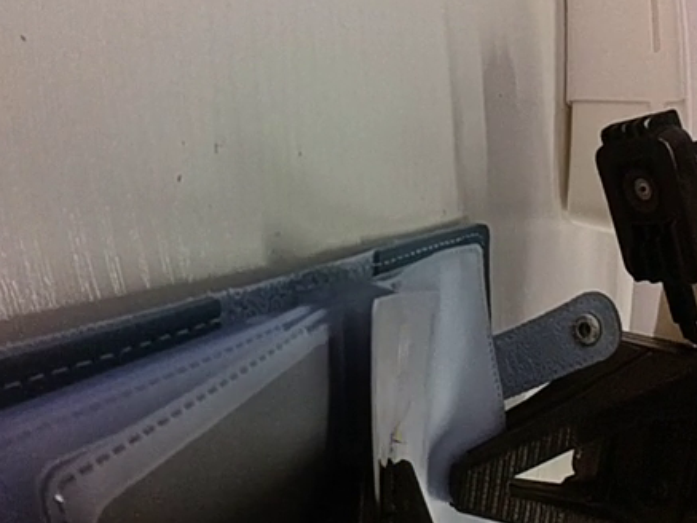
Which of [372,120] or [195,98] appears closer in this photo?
[195,98]

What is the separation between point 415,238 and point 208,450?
0.247 ft

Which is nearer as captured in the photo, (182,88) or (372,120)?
(182,88)

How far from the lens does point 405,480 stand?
8.6 cm

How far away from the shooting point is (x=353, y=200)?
11.0 cm

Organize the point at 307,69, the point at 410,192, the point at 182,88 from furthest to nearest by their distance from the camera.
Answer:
1. the point at 410,192
2. the point at 307,69
3. the point at 182,88

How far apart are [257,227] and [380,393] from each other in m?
0.038

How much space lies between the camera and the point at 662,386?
0.433 ft

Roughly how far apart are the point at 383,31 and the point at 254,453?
0.294 ft

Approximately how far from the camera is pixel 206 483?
0.074 meters

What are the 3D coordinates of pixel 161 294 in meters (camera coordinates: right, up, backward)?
(-0.027, -0.005, -0.075)

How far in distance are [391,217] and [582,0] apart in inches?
7.82

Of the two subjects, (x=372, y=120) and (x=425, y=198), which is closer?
(x=372, y=120)

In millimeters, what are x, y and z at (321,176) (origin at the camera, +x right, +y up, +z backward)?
(-5, 16, -101)

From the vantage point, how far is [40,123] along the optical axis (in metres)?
0.056

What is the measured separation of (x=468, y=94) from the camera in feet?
0.495

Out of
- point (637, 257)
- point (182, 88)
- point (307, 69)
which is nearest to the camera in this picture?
point (182, 88)

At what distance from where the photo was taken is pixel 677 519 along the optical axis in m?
0.132

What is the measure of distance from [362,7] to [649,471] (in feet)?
0.491

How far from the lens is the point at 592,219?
0.247 metres

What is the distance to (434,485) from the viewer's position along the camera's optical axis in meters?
0.135

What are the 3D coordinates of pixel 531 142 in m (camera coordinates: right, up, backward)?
(0.073, 0.047, -0.205)

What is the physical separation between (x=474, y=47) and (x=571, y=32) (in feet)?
0.415
